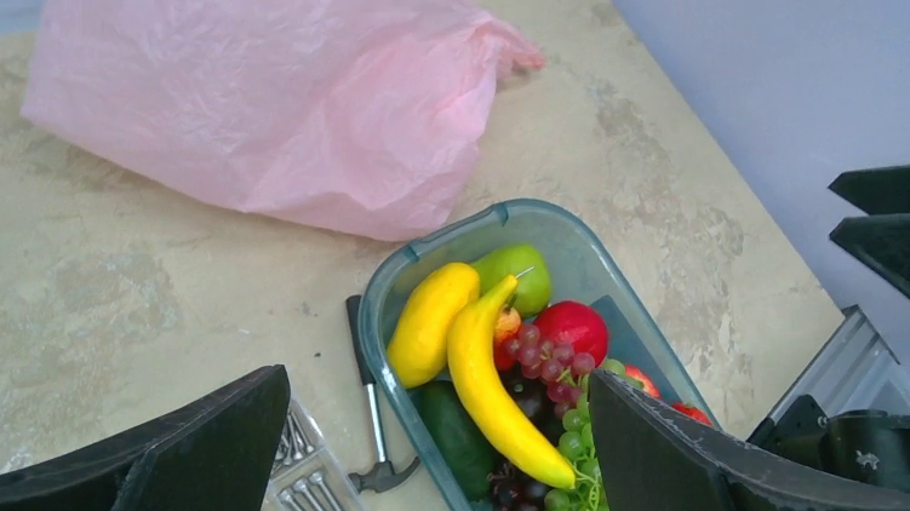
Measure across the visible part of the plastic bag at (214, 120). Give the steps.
Actual size: about 34.0 cm
Endpoints: (29, 120), (485, 120)
Apparent size = 485 - 29 = 456 px
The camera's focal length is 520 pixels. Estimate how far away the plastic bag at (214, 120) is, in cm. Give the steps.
Distance = focal length * actual size / apparent size = 520 * 34.0 / 456 = 38.8 cm
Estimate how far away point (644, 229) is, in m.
0.635
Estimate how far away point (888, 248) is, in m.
0.227
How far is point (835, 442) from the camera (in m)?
0.489
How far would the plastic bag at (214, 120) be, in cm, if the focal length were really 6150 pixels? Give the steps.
Distance = focal length * actual size / apparent size = 6150 * 34.0 / 456 = 458.6 cm
